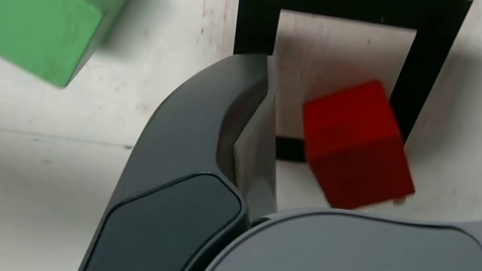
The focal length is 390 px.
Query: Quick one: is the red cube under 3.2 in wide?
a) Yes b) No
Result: a
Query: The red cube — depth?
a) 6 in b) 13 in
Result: a
